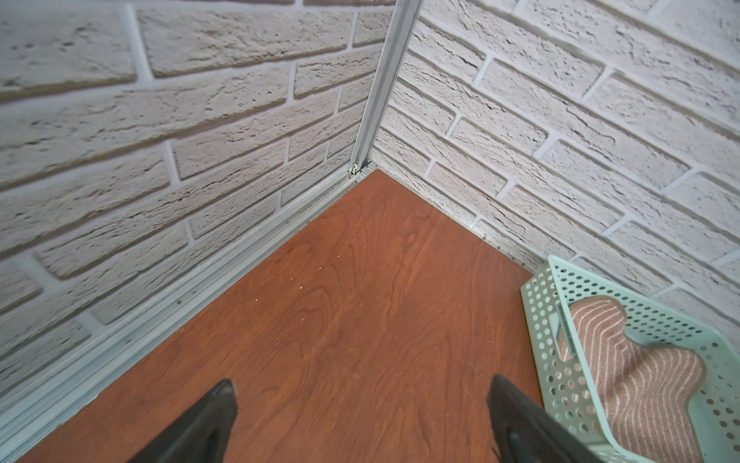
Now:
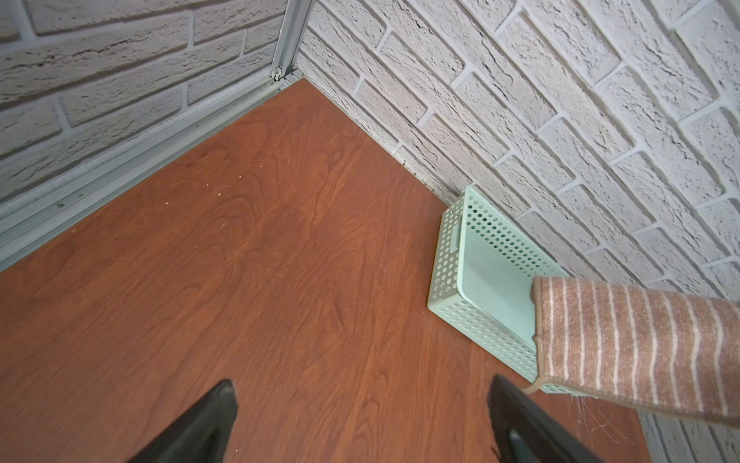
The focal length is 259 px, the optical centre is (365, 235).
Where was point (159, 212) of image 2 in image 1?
[249, 308]
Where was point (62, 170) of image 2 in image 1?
[185, 273]
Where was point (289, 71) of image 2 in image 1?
[364, 164]
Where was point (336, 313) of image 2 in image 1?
[420, 430]
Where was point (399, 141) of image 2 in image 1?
[477, 215]
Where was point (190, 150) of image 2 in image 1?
[280, 247]
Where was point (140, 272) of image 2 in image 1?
[228, 373]
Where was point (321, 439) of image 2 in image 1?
out of view
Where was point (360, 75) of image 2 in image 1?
[431, 159]
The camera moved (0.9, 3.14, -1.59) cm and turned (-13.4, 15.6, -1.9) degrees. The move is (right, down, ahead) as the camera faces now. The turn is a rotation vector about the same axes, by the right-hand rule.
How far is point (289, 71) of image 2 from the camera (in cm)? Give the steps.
Match in image 1: (364, 164)
Lens distortion: small, but non-square pixels can throw off triangulation
Depth by eye ≈ 52.9 cm
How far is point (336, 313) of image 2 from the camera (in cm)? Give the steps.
Match in image 1: (420, 430)
Lens distortion: small, but non-square pixels can throw off triangulation
Depth by eye ≈ 33.9 cm
